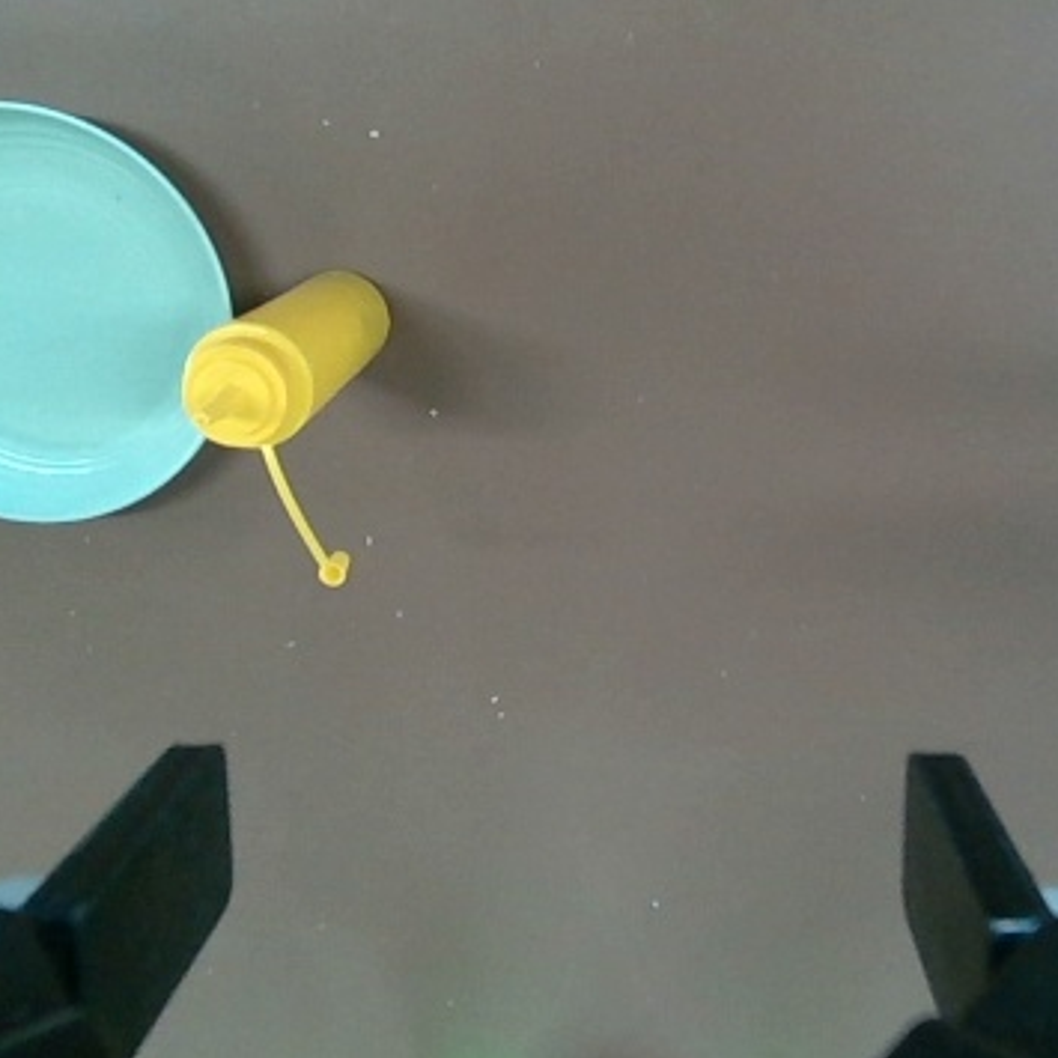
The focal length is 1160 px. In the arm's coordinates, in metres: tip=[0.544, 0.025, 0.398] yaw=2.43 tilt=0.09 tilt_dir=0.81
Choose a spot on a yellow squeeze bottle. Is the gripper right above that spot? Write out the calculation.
Yellow squeeze bottle: pixel (260, 377)
Where the gripper would land: (627, 313)
Gap right in the picture ~ -0.127 m
Gap up in the picture ~ 0.003 m
Picture right, in the arm's axes = (cos(yaw), sin(yaw)) = (cos(2.43), sin(2.43)) = (-0.757, 0.653)
Picture up, in the arm's axes = (-sin(yaw), cos(yaw)) = (-0.653, -0.757)
Move = gap right * picture right + gap up * picture up = -0.127 * (-0.757, 0.653) + 0.003 * (-0.653, -0.757) = (0.094, -0.085) m
Target = tip + move = (0.544, 0.025) + (0.094, -0.085) = (0.638, -0.060) m
Length of the move = sqrt(0.094**2 + (-0.085)**2) = 0.127 m
Lined up (within 0.02 m)? 0.127 >= 0.02, so no
